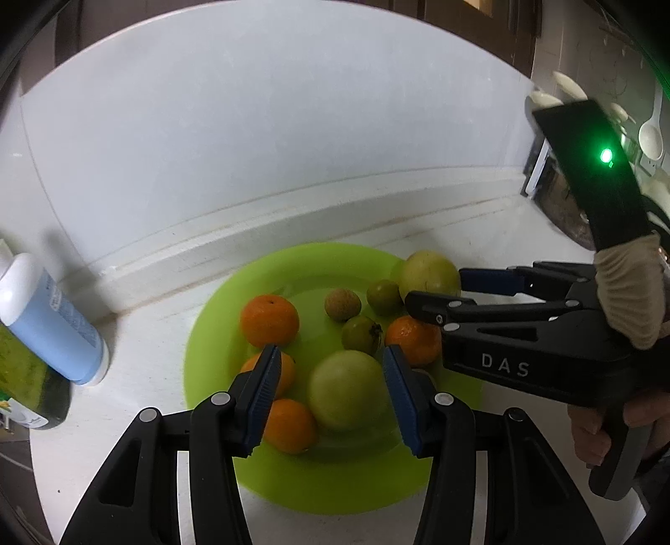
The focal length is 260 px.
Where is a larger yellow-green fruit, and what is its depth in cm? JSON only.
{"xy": [426, 271], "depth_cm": 17.4}
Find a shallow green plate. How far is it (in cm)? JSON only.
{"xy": [356, 472], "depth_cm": 12.6}
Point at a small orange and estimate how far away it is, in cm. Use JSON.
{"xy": [268, 320], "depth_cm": 16.9}
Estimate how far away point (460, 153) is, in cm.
29.4
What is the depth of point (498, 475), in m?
0.047
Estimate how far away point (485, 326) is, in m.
0.090
